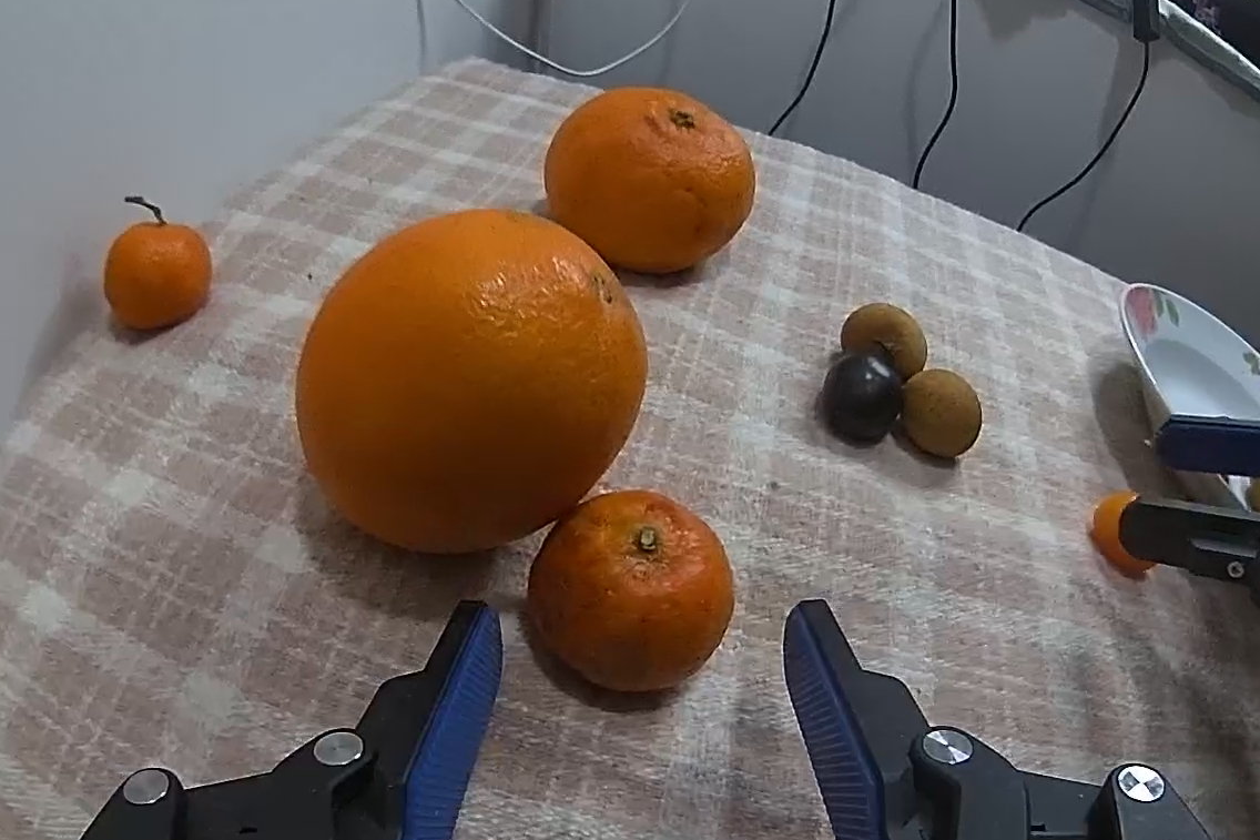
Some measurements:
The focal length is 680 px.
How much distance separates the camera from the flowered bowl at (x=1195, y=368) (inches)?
About 10.3 inches

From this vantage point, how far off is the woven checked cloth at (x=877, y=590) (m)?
About 0.158 metres

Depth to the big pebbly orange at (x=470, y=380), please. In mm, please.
About 101 millimetres

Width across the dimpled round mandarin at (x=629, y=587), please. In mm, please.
About 38 millimetres

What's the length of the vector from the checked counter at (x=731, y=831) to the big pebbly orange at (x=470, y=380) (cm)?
About 9.3 centimetres

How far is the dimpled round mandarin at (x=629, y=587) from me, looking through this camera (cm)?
About 11.5 centimetres

